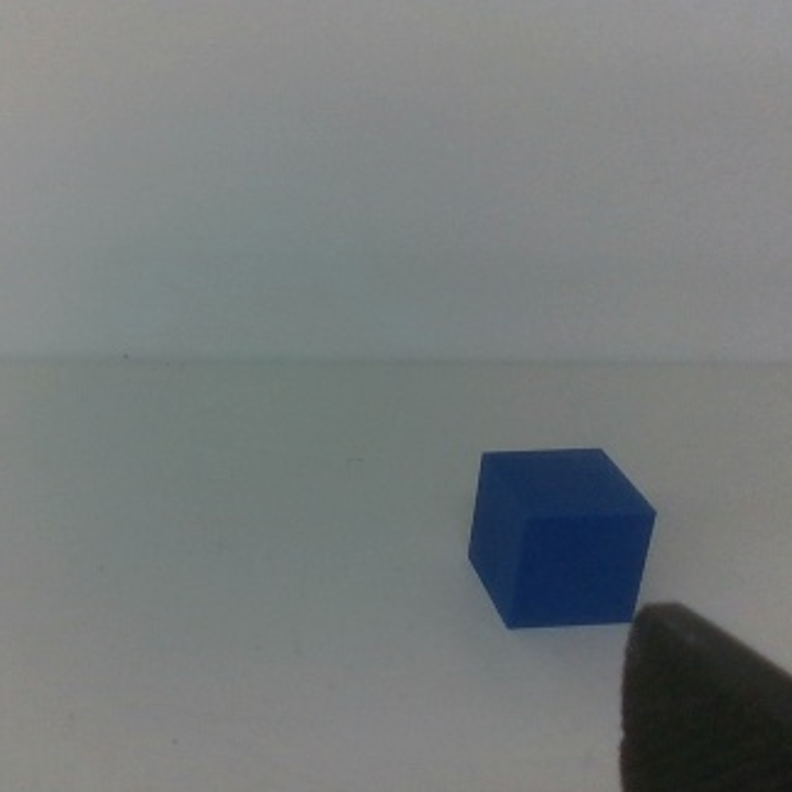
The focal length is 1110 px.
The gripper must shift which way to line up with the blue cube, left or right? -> right
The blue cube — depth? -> 412 mm
